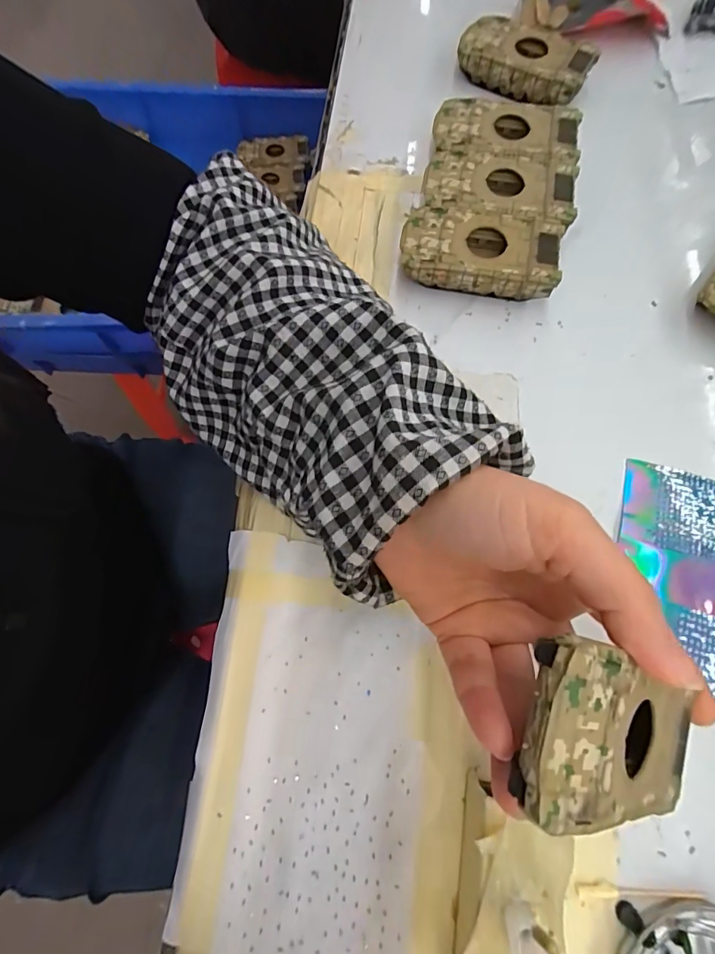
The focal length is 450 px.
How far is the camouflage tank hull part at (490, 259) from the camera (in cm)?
29.3
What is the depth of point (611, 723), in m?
0.134
